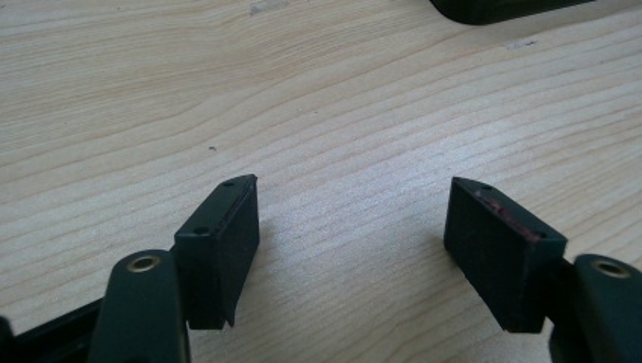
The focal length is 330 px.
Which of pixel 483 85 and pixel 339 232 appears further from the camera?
pixel 483 85

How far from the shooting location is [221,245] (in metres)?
0.07

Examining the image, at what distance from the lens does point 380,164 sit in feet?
0.41

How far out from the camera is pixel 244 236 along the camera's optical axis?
0.276 feet

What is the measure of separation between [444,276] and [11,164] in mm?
162

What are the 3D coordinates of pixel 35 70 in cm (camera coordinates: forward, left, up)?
(14.7, 12.9, 5.0)

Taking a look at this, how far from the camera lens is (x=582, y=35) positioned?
16.5 centimetres

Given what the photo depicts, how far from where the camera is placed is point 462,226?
0.273 ft

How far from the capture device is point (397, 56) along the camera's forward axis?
15.5 centimetres

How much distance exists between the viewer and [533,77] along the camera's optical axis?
15.0 centimetres

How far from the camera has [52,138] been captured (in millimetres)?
129

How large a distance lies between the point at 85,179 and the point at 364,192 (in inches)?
4.06

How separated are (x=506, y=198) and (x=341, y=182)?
0.06 m

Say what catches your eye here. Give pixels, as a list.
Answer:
- tray [500,6]

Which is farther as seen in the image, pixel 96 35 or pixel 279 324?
pixel 96 35

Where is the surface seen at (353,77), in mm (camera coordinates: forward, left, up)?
(148, -15, 47)

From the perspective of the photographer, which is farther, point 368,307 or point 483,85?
point 483,85

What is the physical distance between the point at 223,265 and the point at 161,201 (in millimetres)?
61
